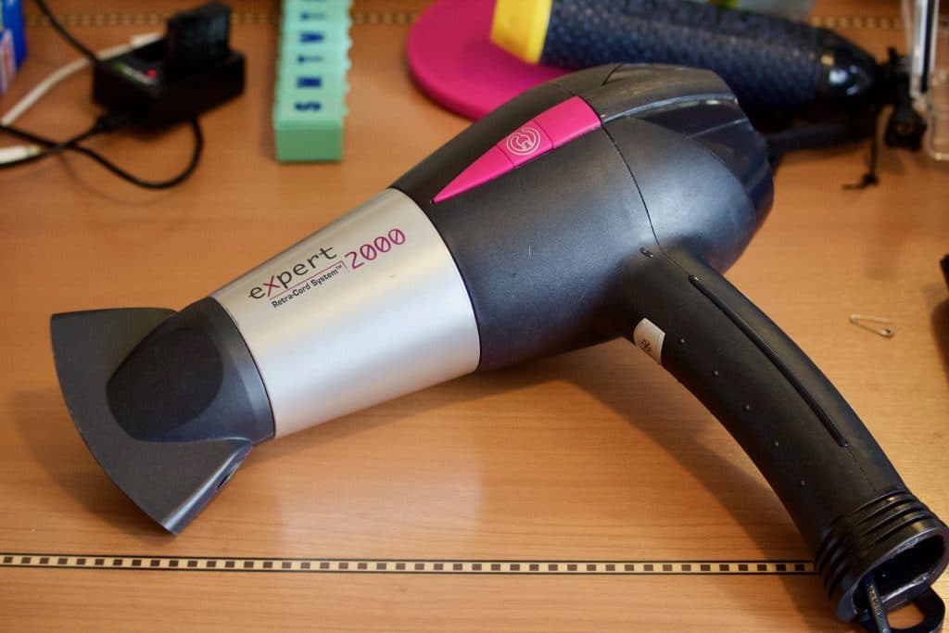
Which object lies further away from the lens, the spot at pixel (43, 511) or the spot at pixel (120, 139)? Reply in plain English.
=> The spot at pixel (120, 139) is farther.
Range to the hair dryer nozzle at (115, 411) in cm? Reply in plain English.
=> 58.3 cm.
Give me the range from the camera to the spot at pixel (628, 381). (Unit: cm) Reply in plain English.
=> It's 65.4 cm away.
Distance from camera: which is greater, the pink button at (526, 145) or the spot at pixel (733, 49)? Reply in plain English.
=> I'd go with the spot at pixel (733, 49).
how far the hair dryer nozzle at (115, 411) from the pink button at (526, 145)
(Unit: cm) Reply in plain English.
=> It's about 16.9 cm.
